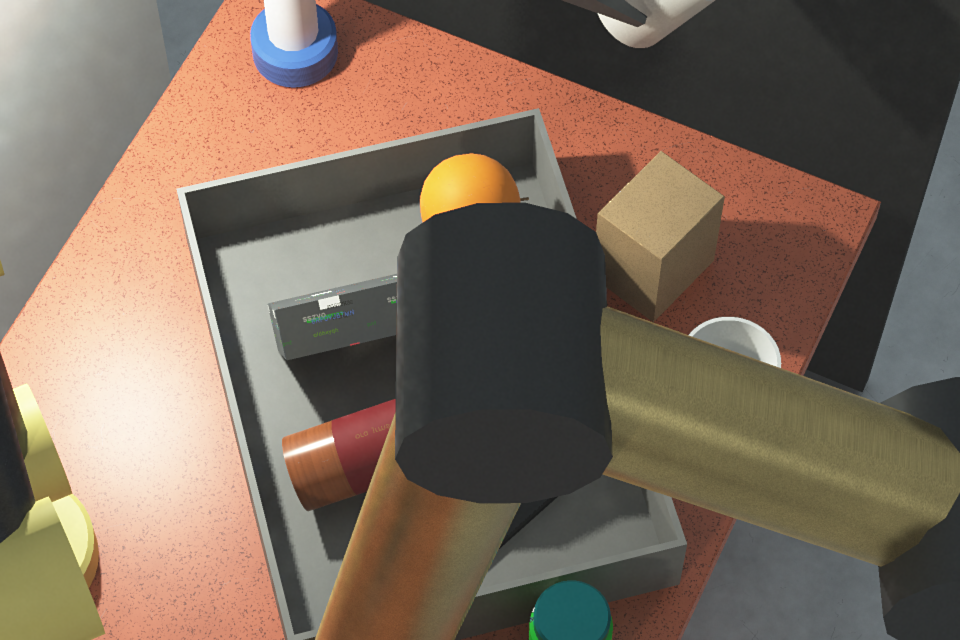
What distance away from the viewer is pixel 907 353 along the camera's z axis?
270.4 centimetres

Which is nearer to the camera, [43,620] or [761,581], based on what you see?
[43,620]

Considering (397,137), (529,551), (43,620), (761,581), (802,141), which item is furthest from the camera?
(761,581)

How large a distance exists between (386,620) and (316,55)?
2.564ft

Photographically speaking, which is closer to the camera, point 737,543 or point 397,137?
point 397,137

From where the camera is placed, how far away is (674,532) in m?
1.792

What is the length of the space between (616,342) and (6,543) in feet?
1.283

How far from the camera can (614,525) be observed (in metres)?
1.868

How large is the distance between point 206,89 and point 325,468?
0.411m

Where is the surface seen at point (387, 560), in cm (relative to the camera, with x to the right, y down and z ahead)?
(-5.0, 13.1, 131.9)

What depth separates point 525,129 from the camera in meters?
1.983

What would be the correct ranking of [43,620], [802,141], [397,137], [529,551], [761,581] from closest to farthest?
1. [43,620]
2. [529,551]
3. [397,137]
4. [802,141]
5. [761,581]

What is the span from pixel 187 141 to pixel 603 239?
0.376 m

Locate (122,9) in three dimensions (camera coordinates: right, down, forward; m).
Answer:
(-0.329, -0.286, 2.233)

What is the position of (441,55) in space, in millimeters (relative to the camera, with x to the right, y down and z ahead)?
(-33, -228, 2088)

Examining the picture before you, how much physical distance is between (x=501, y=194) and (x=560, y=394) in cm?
77.4

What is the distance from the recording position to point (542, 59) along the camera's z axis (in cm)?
242.5

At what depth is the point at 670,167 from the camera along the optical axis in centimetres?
191.5

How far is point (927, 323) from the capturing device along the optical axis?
8.934ft

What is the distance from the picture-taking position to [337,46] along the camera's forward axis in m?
2.080

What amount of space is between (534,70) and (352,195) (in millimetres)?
205

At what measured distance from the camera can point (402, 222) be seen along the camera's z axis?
2.002 meters

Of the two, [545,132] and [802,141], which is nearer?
[545,132]
